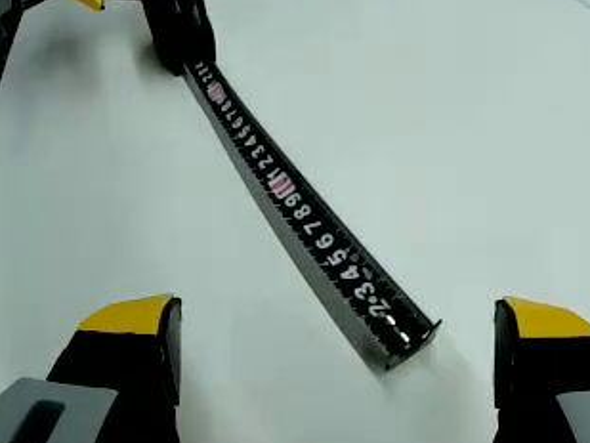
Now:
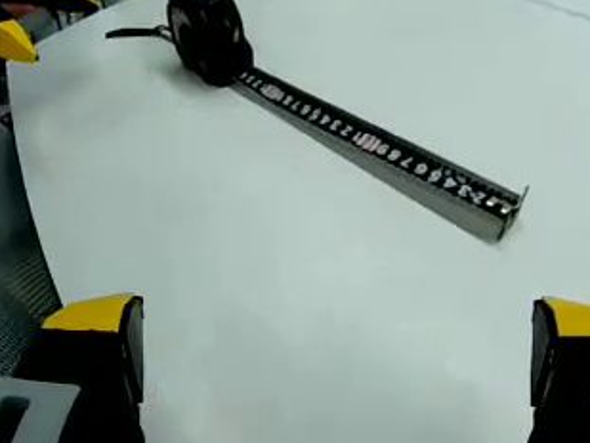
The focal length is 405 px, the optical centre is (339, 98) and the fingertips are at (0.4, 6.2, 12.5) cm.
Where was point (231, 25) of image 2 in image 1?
[186, 6]
